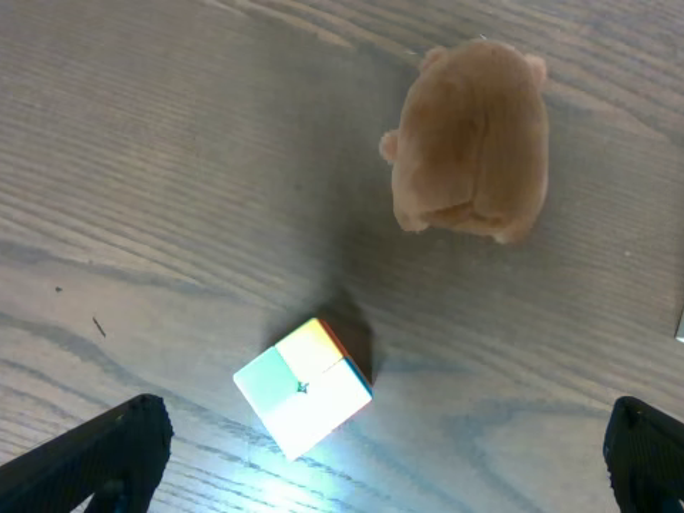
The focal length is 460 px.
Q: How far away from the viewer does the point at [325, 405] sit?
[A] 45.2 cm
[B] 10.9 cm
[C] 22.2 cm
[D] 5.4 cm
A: C
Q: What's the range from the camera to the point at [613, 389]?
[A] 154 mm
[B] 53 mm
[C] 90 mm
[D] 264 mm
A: D
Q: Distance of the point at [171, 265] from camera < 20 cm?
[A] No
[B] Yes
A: A
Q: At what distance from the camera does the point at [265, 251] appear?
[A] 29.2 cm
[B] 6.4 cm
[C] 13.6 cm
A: A
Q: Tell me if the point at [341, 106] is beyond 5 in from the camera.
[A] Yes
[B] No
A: A
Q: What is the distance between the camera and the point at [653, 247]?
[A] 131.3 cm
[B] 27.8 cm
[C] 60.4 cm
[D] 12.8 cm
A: B
